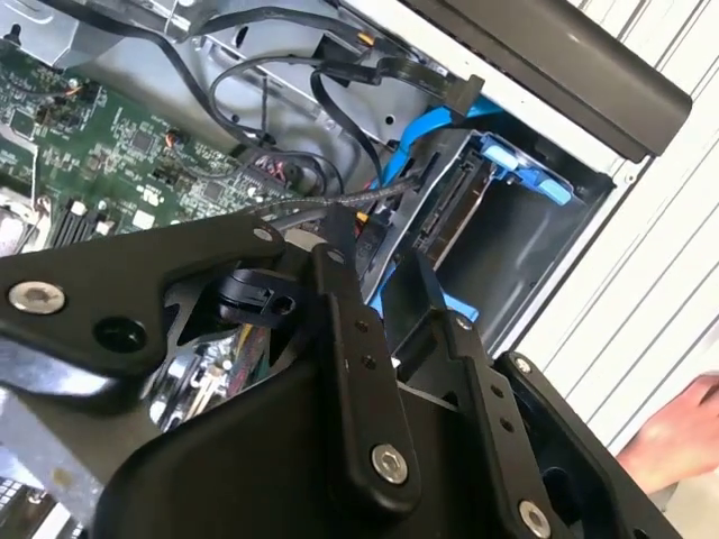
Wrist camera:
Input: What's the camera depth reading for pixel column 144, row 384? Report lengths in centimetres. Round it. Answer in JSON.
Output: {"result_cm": 6}
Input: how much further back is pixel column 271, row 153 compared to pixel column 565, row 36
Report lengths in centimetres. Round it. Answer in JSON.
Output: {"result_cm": 14}
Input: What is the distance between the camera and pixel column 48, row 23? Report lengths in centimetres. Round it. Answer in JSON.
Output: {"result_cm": 22}
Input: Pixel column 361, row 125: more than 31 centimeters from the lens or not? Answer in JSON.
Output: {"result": false}
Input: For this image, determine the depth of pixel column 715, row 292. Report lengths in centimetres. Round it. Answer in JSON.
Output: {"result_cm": 40}
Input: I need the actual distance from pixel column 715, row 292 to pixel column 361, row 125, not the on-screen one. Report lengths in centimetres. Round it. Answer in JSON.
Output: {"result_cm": 37}
